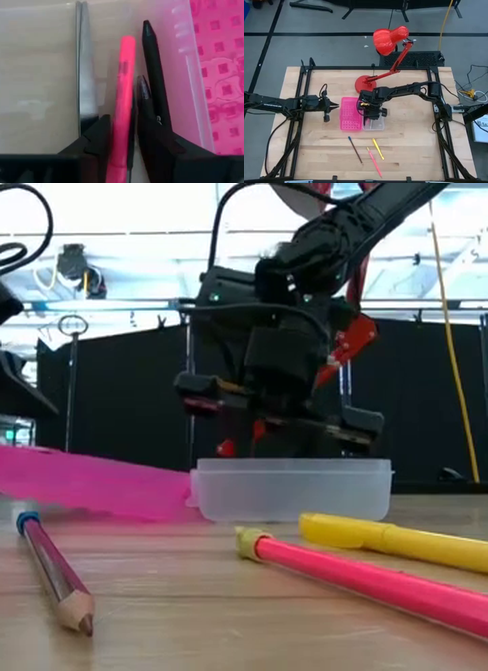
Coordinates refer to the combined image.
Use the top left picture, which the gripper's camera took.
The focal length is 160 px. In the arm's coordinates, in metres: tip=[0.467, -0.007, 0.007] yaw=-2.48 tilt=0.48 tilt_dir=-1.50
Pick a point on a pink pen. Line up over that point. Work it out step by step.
Pink pen: at (123, 87)
Going straight down, the gripper lands at: (123, 120)
Gap right in the image: about -0.008 m
Gap up in the image: about 0.020 m
Image right, in the arm's axes = (cos(yaw), sin(yaw)) = (cos(-2.48), sin(-2.48)) = (-0.789, -0.614)
Image up, in the arm's axes = (-sin(yaw), cos(yaw)) = (0.614, -0.789)
Move = gap right * image right + gap up * image up = -0.008 * (-0.789, -0.614) + 0.020 * (0.614, -0.789) = (0.019, -0.011) m
Goal = tip + move = (0.467, -0.007) + (0.019, -0.011) = (0.486, -0.018) m
Distance to move = sqrt(0.019^2 + (-0.011)^2) = 0.022 m
Lined up already (within 0.02 m)? 0.022 >= 0.02, so no
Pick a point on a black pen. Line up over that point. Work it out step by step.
Black pen: at (153, 76)
Going straight down, the gripper lands at: (123, 120)
Gap right in the image: about 0.014 m
Gap up in the image: about 0.027 m
Image right, in the arm's axes = (cos(yaw), sin(yaw)) = (cos(-2.48), sin(-2.48)) = (-0.789, -0.614)
Image up, in the arm's axes = (-sin(yaw), cos(yaw)) = (0.614, -0.789)
Move = gap right * image right + gap up * image up = 0.014 * (-0.789, -0.614) + 0.027 * (0.614, -0.789) = (0.006, -0.030) m
Goal = tip + move = (0.467, -0.007) + (0.006, -0.030) = (0.473, -0.037) m
Distance to move = sqrt(0.006^2 + (-0.030)^2) = 0.031 m
Lined up already (within 0.02 m)? 0.031 >= 0.02, so no
